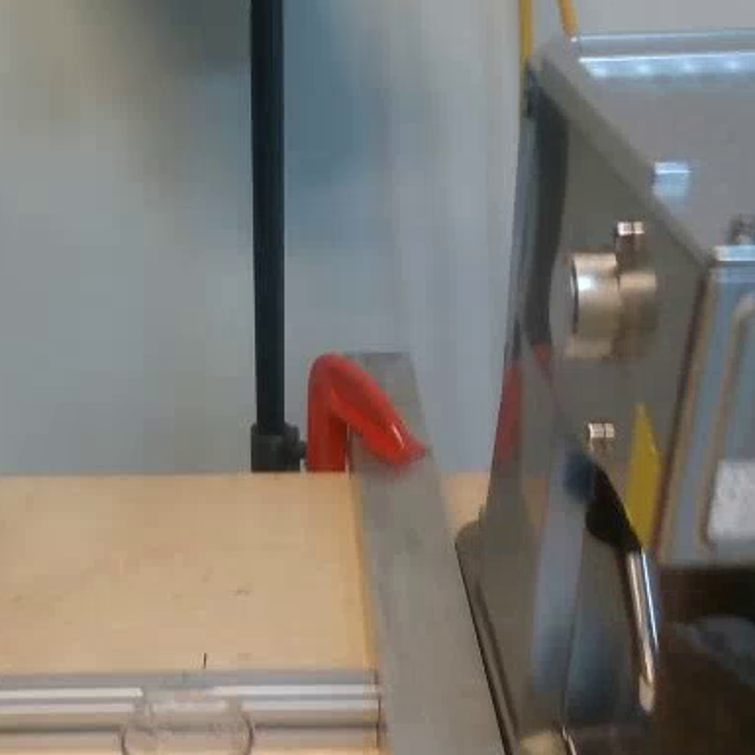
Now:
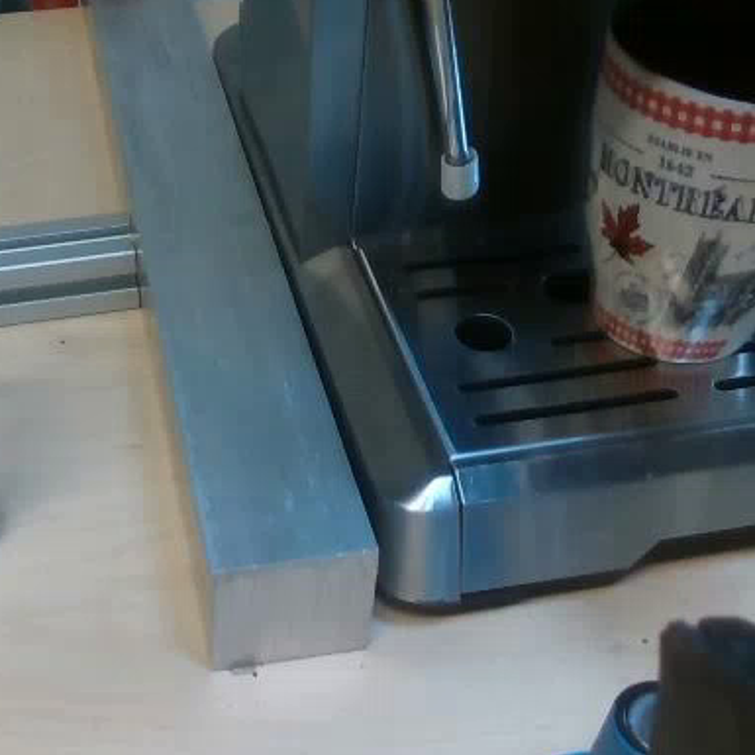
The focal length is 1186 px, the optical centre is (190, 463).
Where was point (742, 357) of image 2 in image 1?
out of view
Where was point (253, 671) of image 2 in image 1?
out of view
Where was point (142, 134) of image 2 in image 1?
[392, 607]
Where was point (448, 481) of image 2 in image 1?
out of view
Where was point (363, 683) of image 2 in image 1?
out of view
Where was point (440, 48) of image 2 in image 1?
[639, 602]
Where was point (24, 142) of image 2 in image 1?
[292, 587]
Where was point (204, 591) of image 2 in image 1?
out of view
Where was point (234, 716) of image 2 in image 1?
out of view
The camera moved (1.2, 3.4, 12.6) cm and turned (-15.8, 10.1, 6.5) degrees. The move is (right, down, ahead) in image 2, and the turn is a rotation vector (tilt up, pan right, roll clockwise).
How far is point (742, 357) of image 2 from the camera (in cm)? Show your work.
Same point in image 1: out of view, so can't triangulate
Depth ≈ 38.2 cm
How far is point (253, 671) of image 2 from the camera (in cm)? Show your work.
Same point in image 1: out of view, so can't triangulate
Depth ≈ 37.2 cm
